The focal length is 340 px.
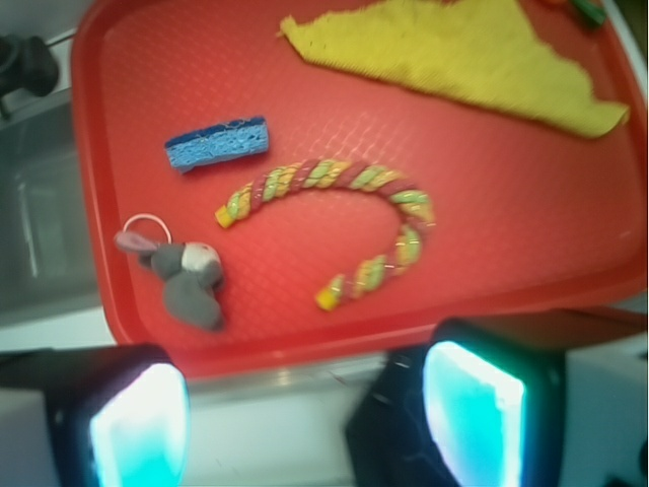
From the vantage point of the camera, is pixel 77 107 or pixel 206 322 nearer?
pixel 206 322

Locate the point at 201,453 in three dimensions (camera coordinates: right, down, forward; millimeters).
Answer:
(-81, 154, 244)

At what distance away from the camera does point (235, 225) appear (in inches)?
9.39

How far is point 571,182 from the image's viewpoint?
0.22 metres

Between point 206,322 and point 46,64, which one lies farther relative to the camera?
point 46,64

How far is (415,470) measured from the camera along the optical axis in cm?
20.2

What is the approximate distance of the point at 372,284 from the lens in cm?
21.9

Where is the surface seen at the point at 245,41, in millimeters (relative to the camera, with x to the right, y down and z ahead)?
(-46, -152, 239)

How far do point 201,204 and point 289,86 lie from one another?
0.345 feet

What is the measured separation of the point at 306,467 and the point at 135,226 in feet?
0.71

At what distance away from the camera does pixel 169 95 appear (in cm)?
24.4

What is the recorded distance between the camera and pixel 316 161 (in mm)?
219

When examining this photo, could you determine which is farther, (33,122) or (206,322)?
(33,122)

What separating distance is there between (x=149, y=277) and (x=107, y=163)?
92mm

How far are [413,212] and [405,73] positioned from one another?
0.10 meters

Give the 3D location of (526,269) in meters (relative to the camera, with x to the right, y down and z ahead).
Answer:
(0.149, 0.014, 0.222)

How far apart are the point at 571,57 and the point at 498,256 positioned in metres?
0.16

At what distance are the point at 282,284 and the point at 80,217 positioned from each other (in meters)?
0.17

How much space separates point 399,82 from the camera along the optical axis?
226 mm

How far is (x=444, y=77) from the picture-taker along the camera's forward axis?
0.22 metres

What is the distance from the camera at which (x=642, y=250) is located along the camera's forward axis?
21.5 cm
